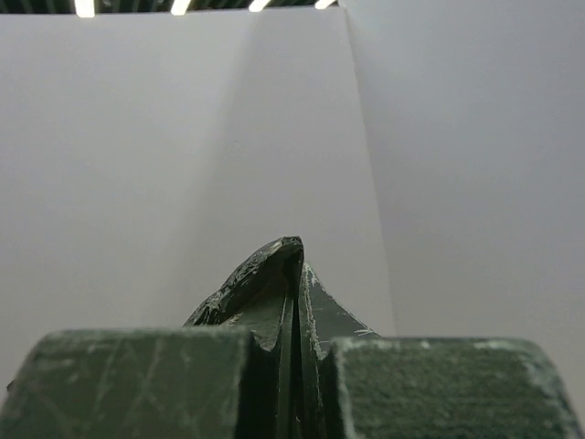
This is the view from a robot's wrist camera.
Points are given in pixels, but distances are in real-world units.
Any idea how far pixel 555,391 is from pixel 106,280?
around 0.657m

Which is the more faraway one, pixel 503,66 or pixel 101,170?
pixel 101,170

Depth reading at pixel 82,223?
around 0.568m

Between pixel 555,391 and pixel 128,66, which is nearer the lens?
pixel 555,391

